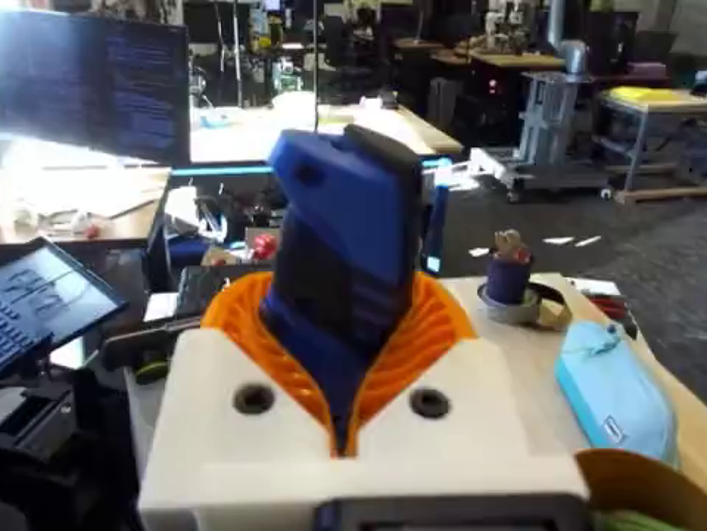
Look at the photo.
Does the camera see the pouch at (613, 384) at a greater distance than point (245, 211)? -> nope
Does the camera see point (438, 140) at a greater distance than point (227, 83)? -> nope
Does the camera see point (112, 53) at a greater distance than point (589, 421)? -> yep
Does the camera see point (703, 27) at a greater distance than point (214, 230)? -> yep
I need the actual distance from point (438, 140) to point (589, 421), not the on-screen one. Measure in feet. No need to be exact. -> about 7 ft
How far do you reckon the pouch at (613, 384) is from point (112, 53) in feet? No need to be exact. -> about 5 ft
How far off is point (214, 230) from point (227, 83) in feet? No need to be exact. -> about 5 ft
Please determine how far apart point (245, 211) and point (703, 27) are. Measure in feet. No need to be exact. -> about 14 ft
